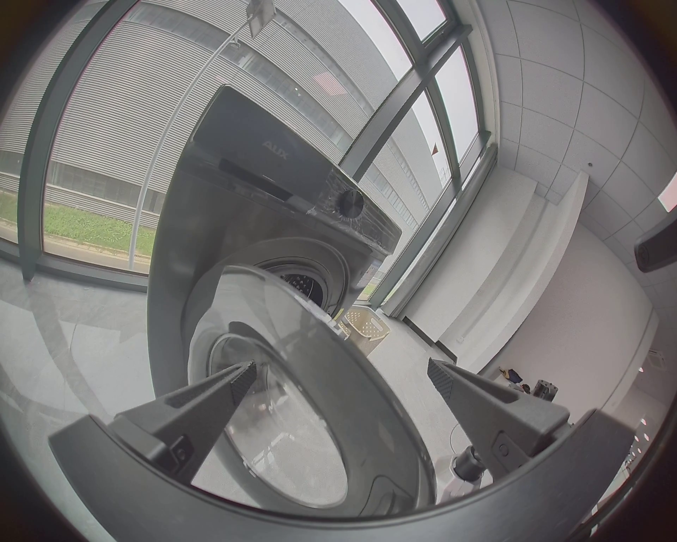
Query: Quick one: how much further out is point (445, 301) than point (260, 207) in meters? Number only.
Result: 1.97
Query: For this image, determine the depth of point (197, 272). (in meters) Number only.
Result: 0.26
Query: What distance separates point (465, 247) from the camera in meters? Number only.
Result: 2.13
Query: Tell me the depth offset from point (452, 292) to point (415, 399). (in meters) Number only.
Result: -1.01
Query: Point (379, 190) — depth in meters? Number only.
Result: 1.25
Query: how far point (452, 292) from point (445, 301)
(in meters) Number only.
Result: 0.16
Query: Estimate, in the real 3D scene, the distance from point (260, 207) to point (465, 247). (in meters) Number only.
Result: 2.61
